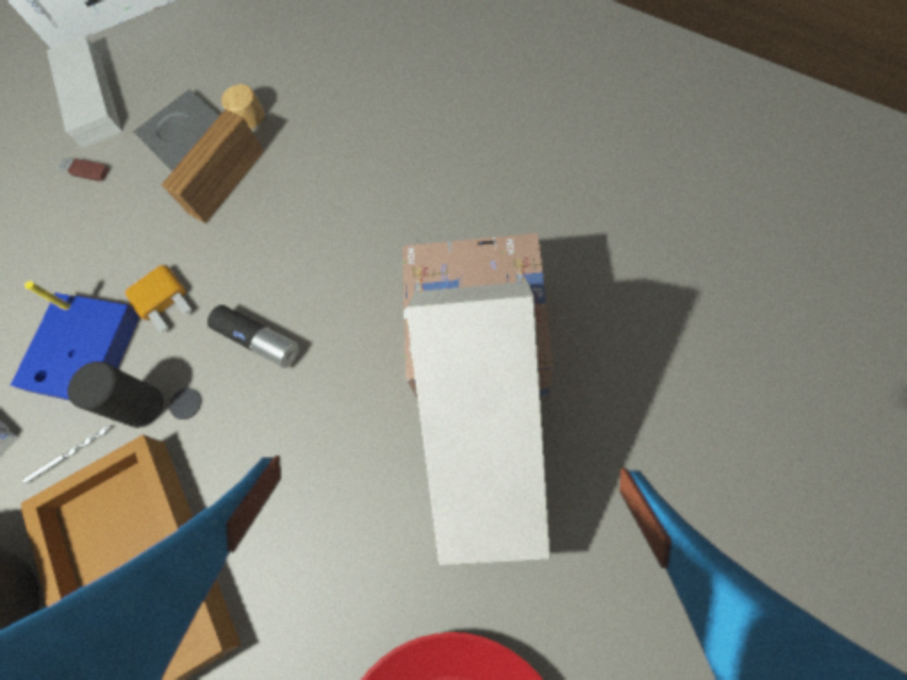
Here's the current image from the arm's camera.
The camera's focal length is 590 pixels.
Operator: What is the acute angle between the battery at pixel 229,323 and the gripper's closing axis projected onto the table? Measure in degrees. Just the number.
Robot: 27
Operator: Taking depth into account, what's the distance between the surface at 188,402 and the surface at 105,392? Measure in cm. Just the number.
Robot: 6.3
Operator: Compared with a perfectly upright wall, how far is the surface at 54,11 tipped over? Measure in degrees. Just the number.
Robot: 0
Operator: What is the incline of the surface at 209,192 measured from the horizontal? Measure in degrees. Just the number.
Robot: 90
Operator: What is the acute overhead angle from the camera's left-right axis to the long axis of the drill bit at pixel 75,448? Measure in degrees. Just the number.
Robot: 34
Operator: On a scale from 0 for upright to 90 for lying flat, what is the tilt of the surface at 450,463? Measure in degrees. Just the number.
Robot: 52
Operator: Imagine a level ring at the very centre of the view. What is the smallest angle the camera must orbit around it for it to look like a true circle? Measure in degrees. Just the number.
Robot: 22
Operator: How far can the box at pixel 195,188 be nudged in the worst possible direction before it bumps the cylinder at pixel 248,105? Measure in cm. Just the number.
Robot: 1.5
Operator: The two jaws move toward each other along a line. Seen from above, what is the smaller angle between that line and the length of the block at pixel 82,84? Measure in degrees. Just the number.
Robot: 64
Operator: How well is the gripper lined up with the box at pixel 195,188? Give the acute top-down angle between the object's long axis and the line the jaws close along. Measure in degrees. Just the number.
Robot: 61
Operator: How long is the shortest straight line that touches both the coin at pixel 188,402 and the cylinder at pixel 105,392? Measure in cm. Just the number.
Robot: 0.5
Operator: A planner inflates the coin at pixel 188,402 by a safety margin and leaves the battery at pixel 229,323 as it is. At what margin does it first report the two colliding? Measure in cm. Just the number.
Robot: 4.5
